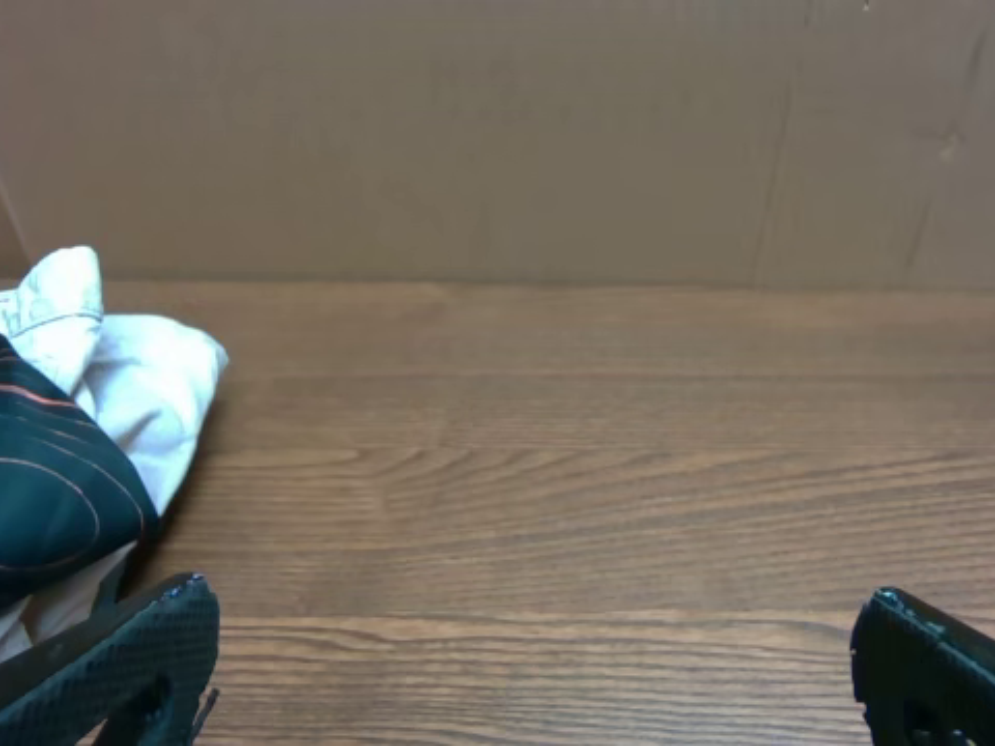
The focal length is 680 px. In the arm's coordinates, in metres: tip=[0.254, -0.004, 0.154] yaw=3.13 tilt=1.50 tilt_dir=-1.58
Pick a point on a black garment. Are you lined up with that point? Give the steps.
Black garment: pixel (11, 496)
Going straight down, the gripper lands: below the image
Offset right in the image ≈ -0.162 m
Offset up in the image ≈ 0.094 m
Image right, in the arm's axes = (cos(yaw), sin(yaw)) = (cos(3.13), sin(3.13)) = (-1.000, 0.012)
Image up, in the arm's axes = (-sin(yaw), cos(yaw)) = (-0.012, -1.000)
Move = offset right × image right + offset up × image up = -0.162 × (-1.000, 0.012) + 0.094 × (-0.012, -1.000) = (0.161, -0.096) m
New position = tip + move = (0.254, -0.004) + (0.161, -0.096) = (0.415, -0.100) m
Distance to move = √(0.161² + (-0.096)²) = 0.187 m
Lined up (within 0.02 m)? 0.187 ≥ 0.02, so no
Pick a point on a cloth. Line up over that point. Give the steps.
Cloth: pixel (135, 365)
Going straight down, the gripper lands: below the image
Offset right in the image ≈ -0.213 m
Offset up in the image ≈ 0.246 m
Image right, in the arm's axes = (cos(yaw), sin(yaw)) = (cos(3.13), sin(3.13)) = (-1.000, 0.012)
Image up, in the arm's axes = (-sin(yaw), cos(yaw)) = (-0.012, -1.000)
Move = offset right × image right + offset up × image up = -0.213 × (-1.000, 0.012) + 0.246 × (-0.012, -1.000) = (0.210, -0.249) m
New position = tip + move = (0.254, -0.004) + (0.210, -0.249) = (0.464, -0.253) m
Distance to move = √(0.210² + (-0.249)²) = 0.326 m
Lined up before the move (within 0.02 m)? 0.326 ≥ 0.02, so no
